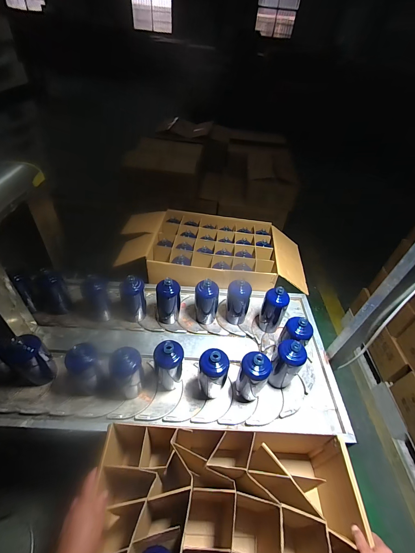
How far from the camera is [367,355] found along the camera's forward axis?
5.351ft

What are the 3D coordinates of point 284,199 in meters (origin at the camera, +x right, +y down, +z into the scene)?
(0.568, -0.565, 1.887)

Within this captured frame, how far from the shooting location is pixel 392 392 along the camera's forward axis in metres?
1.42

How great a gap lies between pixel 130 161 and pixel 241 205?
0.98 m

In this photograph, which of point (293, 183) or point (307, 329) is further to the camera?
point (293, 183)

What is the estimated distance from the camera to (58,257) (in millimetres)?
1016

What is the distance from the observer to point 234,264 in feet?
3.53

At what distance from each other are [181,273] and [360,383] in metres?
1.38

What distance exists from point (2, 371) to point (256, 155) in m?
2.06

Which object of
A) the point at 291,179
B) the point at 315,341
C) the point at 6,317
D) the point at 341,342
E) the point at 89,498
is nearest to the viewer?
the point at 89,498

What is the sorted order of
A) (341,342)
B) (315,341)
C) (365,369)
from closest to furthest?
(341,342) → (315,341) → (365,369)

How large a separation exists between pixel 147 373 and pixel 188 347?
168 millimetres

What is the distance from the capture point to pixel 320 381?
0.85 metres

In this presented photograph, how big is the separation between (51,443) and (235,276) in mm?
1227

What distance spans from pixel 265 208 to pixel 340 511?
1688 mm

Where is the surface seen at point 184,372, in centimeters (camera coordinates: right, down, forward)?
(-7.4, 30.2, 81.1)

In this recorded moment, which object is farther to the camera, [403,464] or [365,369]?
[365,369]

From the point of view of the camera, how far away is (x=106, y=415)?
2.274 feet

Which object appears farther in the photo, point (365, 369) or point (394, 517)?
point (365, 369)

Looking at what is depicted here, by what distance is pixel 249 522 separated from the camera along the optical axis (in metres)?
0.63

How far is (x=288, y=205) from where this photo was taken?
1.90 meters

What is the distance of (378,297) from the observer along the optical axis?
671mm

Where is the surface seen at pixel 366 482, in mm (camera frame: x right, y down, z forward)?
(739, 961, 1197)
